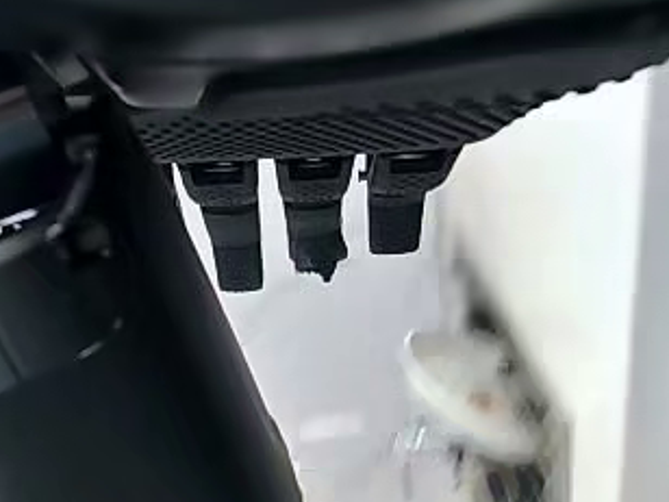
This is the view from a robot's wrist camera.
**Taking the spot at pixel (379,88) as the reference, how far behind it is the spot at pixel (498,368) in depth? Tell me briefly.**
Roughly 20.3 inches.

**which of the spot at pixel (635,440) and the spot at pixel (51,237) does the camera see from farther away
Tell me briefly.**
I'd go with the spot at pixel (635,440).

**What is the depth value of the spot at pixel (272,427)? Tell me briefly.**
The spot at pixel (272,427) sits about 3.3 inches away.

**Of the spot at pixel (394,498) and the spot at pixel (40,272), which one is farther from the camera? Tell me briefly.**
That's the spot at pixel (394,498).

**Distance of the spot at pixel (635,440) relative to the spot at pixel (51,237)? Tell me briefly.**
Around 14.3 inches, point to point.

